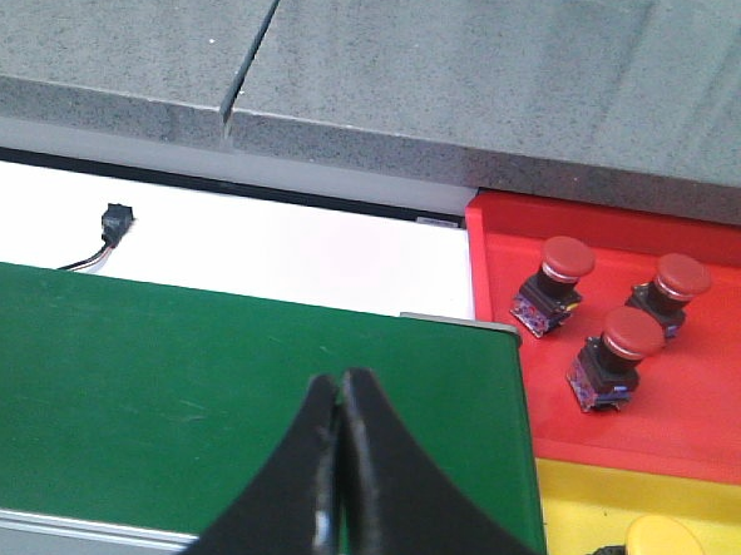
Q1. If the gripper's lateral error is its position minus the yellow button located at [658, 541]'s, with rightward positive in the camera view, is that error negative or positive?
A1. negative

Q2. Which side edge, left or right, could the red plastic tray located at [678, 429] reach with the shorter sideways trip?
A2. right

